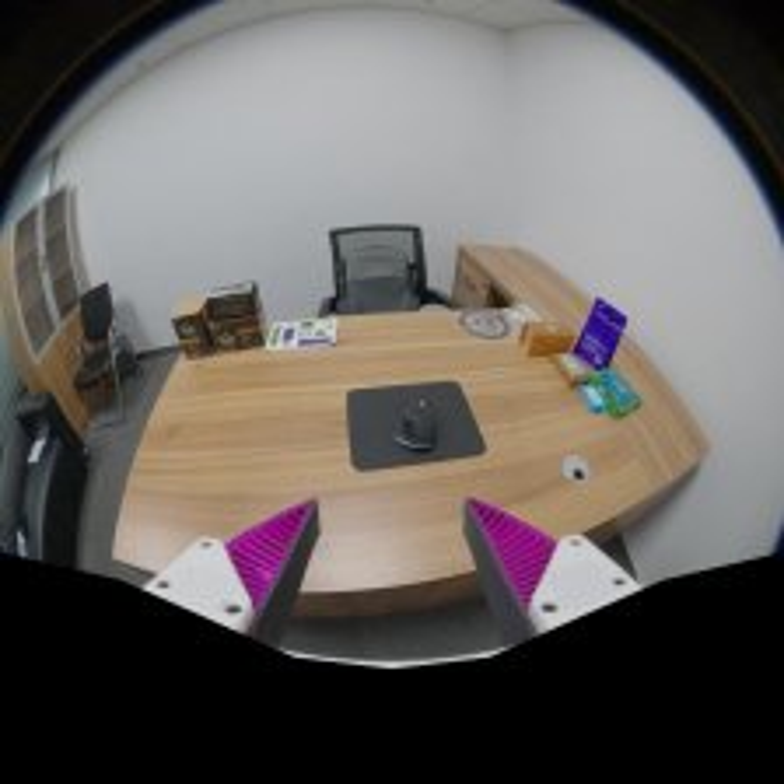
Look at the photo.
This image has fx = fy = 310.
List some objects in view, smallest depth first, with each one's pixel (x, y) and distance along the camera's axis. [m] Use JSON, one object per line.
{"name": "black computer mouse", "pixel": [418, 428], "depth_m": 0.567}
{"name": "black mouse pad", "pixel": [372, 411], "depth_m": 0.630}
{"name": "green packet", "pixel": [617, 393], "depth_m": 0.646}
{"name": "blue packet", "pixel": [593, 397], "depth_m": 0.654}
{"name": "brown cardboard box", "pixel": [190, 316], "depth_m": 0.654}
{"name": "brown cardboard box", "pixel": [229, 302], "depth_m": 0.682}
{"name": "blue packet", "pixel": [600, 334], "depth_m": 0.725}
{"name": "brown cardboard box", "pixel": [239, 334], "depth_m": 0.739}
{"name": "brown cardboard box", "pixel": [537, 337], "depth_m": 0.753}
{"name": "white printed paper", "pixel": [519, 313], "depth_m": 0.966}
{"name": "black mesh office chair", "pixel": [376, 267], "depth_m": 1.204}
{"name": "wooden cabinet", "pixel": [470, 288], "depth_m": 1.483}

